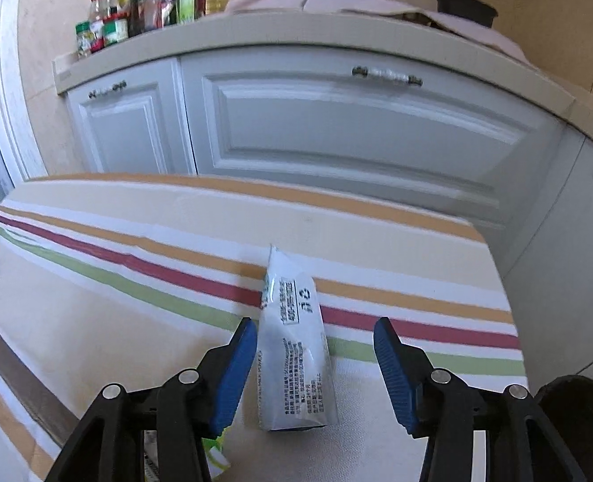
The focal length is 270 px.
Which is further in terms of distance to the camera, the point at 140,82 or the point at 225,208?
the point at 140,82

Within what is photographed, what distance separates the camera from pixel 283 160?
54.4cm

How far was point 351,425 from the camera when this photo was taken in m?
0.107

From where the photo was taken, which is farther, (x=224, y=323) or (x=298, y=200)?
(x=298, y=200)

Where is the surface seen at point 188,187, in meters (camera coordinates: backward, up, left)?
(-0.251, 0.053, 0.106)

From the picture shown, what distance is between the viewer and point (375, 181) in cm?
53.7

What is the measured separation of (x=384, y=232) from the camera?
0.207 meters

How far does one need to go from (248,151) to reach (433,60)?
39.4cm

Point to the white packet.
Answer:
(293, 347)

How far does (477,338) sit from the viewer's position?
136 mm

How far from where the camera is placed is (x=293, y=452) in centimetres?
9.8

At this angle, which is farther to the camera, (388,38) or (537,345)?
(537,345)

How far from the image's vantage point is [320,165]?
53.6 cm

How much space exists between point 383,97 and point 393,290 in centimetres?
38.5

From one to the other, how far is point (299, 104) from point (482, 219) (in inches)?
18.89

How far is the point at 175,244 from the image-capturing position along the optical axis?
0.195 m

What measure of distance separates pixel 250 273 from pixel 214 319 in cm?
3.9

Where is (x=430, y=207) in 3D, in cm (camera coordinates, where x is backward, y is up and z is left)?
(-55.0, 7.8, -29.4)

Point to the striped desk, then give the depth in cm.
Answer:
(93, 303), 15.3 cm
